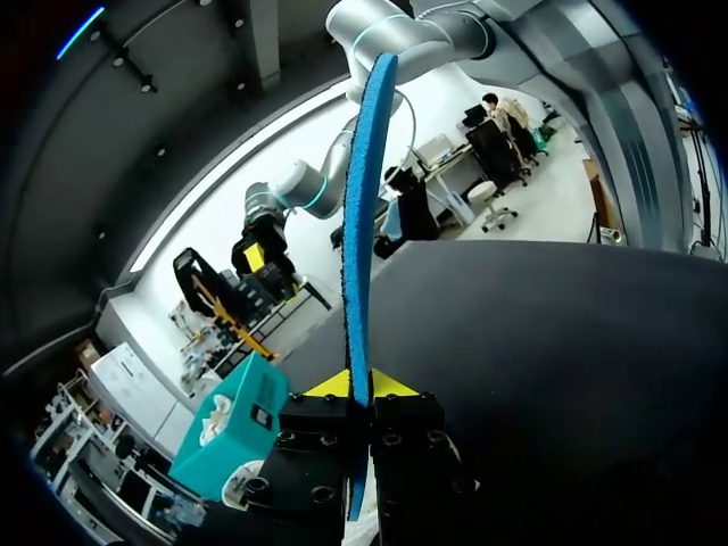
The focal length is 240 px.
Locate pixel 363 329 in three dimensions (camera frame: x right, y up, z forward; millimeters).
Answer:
(0, -17, 83)

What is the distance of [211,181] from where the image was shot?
7.963ft

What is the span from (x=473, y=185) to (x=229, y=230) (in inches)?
148.16

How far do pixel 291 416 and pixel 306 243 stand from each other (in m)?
3.060

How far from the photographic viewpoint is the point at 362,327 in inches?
3.23

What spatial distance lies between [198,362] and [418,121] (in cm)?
477.6

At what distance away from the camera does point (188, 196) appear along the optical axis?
2.251 metres

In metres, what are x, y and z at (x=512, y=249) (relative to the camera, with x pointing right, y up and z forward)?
(0.313, 0.061, 0.429)

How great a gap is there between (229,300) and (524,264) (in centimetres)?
255.6

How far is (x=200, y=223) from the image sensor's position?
104.84 inches

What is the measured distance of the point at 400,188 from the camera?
1984 mm

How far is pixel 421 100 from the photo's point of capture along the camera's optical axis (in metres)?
3.091

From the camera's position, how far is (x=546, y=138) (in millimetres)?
2841

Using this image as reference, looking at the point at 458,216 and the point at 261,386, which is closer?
the point at 261,386

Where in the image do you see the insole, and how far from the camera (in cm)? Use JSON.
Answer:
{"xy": [366, 205], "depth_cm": 6.9}

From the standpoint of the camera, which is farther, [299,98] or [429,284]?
[299,98]

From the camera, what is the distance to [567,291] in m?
0.251

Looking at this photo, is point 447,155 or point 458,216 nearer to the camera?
point 458,216
